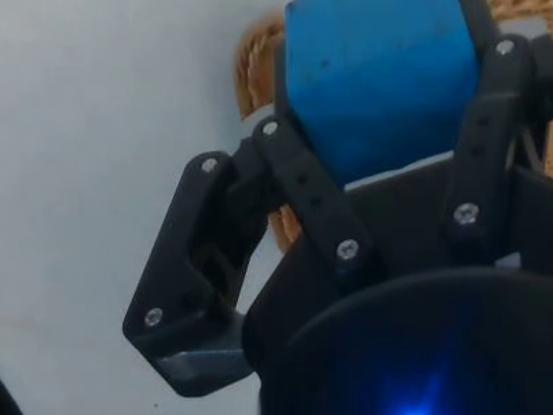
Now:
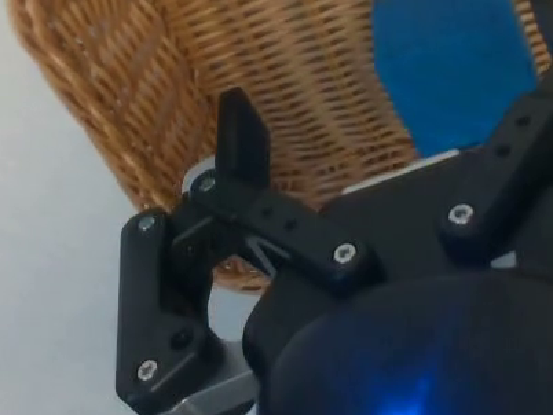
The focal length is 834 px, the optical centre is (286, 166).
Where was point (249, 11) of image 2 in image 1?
hidden
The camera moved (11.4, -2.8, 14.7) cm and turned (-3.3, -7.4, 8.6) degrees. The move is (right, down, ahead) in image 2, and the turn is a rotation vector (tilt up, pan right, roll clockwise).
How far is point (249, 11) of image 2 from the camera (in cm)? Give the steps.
In image 1: hidden, so can't triangulate
Estimated depth ≈ 34.3 cm
